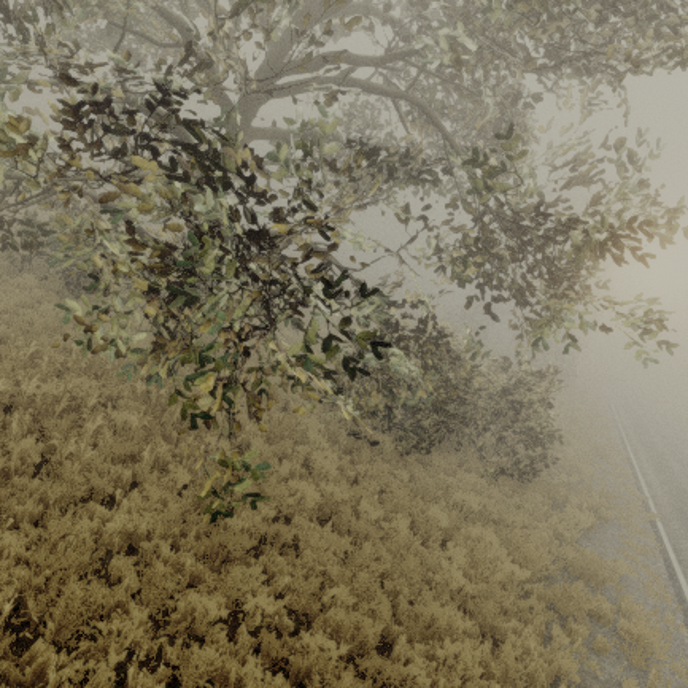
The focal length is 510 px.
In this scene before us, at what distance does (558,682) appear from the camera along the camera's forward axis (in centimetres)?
777

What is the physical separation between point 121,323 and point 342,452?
682cm

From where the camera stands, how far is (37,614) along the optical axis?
5470mm

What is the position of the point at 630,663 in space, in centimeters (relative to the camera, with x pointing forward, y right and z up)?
(890, 512, -567)

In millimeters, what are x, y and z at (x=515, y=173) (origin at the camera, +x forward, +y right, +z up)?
(6579, 2326, 2288)

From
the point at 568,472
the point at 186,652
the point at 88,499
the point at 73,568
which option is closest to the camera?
the point at 186,652

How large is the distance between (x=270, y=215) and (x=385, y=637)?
640 centimetres

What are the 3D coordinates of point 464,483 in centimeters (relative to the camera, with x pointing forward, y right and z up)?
(1294, 314, -356)

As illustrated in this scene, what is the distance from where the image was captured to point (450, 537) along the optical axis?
1069cm

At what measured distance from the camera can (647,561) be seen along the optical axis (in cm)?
1354

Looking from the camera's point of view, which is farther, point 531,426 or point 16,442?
point 531,426

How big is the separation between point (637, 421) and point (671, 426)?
9935 mm

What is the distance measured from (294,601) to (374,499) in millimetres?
3189

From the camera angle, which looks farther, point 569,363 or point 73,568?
point 569,363

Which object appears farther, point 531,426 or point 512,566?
point 531,426

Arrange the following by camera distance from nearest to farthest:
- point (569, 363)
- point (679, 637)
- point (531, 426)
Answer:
1. point (679, 637)
2. point (531, 426)
3. point (569, 363)

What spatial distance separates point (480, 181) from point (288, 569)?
6194 mm

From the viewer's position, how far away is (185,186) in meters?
6.79

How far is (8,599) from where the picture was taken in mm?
5790

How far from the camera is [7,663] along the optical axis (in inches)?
193

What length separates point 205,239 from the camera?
4.92 meters

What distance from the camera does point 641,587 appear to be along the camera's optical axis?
11922 mm
